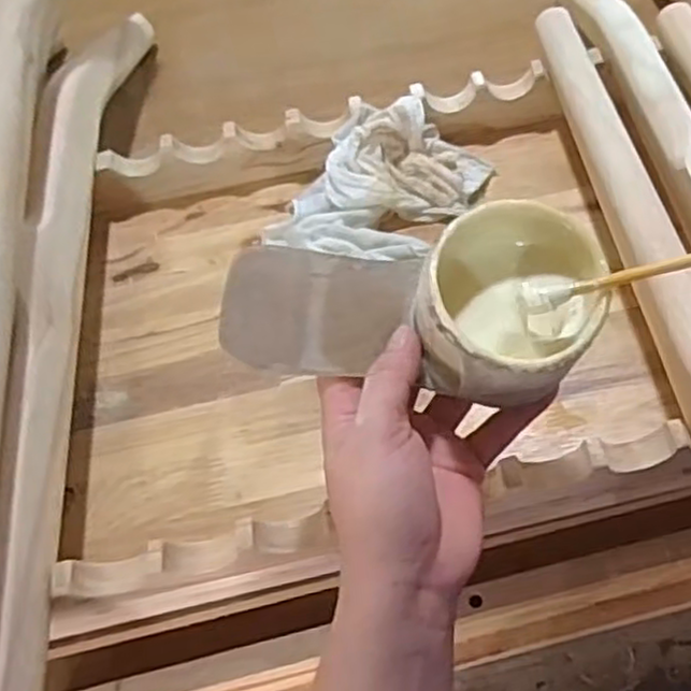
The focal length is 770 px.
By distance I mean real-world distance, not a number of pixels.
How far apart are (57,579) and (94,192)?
1.050 feet

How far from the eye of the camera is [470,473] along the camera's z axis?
1.169 feet

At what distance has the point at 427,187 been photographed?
0.589 meters

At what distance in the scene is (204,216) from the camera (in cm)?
65.7

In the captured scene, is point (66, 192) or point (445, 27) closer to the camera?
point (66, 192)

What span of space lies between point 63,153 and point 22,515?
0.913ft

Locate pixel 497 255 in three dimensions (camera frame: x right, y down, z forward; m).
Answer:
(0.071, -0.042, 0.349)

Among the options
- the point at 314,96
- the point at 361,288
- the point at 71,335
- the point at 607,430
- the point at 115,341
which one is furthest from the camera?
the point at 314,96

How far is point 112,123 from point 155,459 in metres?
0.385

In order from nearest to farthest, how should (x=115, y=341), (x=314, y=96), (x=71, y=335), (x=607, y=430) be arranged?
(x=607, y=430), (x=71, y=335), (x=115, y=341), (x=314, y=96)

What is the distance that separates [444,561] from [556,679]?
33.5 centimetres

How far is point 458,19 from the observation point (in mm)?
771

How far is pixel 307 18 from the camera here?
0.827 metres

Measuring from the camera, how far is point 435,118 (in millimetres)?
621

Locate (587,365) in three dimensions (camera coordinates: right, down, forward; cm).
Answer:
(16.5, 1.4, 50.2)

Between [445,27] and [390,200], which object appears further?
[445,27]

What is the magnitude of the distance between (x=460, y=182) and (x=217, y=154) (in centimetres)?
19.5

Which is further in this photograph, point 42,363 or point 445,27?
point 445,27

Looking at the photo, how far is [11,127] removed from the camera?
56.3cm

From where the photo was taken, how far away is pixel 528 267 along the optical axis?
0.348m

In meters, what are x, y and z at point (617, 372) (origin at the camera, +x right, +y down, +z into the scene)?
(0.184, 0.018, 0.494)

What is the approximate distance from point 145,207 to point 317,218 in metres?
0.171

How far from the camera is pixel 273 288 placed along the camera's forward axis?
0.368 meters
